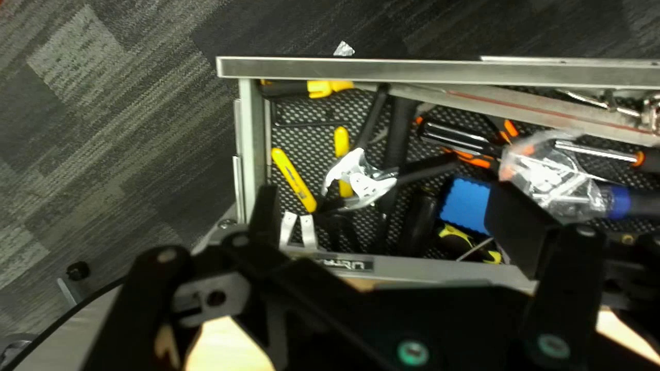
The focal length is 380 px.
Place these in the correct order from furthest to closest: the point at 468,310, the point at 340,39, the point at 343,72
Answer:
the point at 340,39 > the point at 343,72 > the point at 468,310

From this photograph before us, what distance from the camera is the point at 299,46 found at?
1.226 m

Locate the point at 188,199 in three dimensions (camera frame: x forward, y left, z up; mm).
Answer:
(1412, 532, -46)

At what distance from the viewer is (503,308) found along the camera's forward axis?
8.4cm

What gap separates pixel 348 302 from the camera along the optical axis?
0.079 metres

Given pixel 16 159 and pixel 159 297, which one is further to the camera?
pixel 16 159

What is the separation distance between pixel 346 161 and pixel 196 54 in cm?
105.0

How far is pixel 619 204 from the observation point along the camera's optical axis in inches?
15.39

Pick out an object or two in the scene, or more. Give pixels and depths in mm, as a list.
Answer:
- plastic bag (551,174): 392 mm

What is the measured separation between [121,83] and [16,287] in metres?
1.073

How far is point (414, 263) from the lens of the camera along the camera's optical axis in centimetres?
39.0

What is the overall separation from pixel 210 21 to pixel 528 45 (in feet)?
3.283

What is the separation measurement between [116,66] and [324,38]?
0.734m

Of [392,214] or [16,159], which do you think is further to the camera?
[16,159]

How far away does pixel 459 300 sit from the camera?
0.286 feet

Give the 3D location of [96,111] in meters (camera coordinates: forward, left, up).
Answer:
(1.374, 0.852, 0.276)

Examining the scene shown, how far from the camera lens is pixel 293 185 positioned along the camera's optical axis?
0.441m

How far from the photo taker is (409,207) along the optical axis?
423 millimetres
